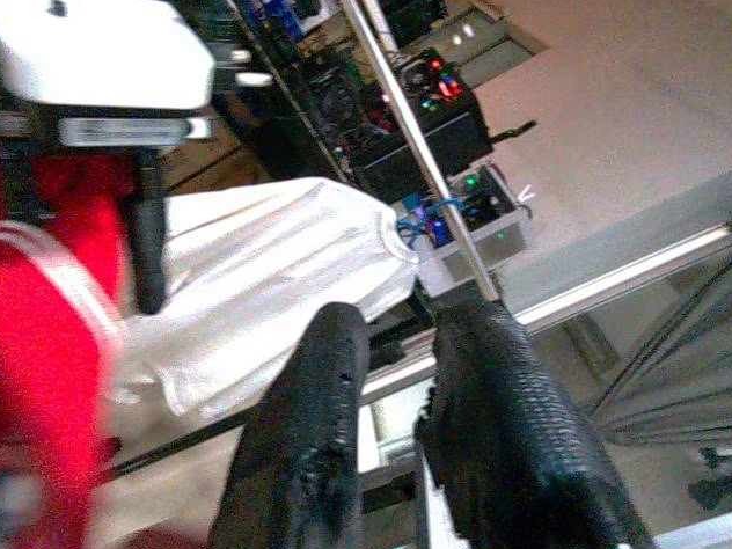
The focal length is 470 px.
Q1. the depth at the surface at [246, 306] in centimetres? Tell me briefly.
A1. It's about 68.1 cm away.

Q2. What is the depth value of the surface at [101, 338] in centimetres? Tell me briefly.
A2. That's 17.9 cm.

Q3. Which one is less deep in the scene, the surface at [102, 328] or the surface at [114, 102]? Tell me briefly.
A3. Should be the surface at [114, 102].

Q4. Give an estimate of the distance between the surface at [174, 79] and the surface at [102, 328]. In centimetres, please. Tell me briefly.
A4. ~10.2 cm

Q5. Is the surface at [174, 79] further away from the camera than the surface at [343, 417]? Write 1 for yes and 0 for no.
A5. 1

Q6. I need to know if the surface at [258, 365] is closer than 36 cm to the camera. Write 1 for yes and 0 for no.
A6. 0

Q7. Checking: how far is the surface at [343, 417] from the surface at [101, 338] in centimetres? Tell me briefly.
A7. Around 15.2 cm.

